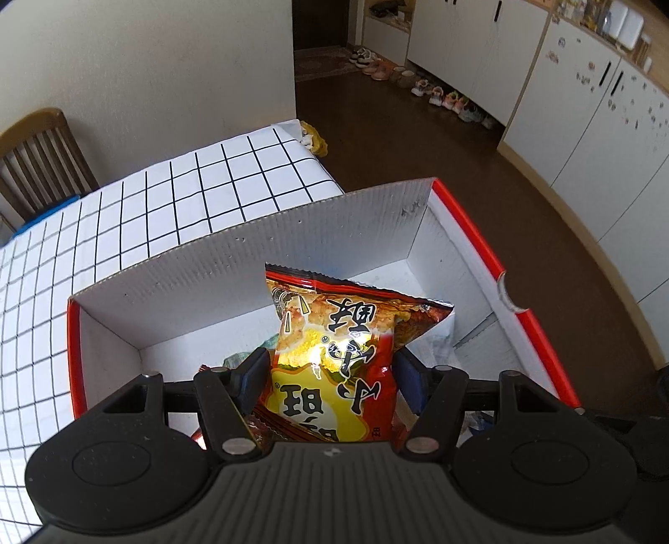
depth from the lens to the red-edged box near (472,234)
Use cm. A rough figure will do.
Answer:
19
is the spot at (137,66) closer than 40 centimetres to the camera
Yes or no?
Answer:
No.
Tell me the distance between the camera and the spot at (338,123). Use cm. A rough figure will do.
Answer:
161
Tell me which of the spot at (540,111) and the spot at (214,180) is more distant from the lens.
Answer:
spot at (540,111)
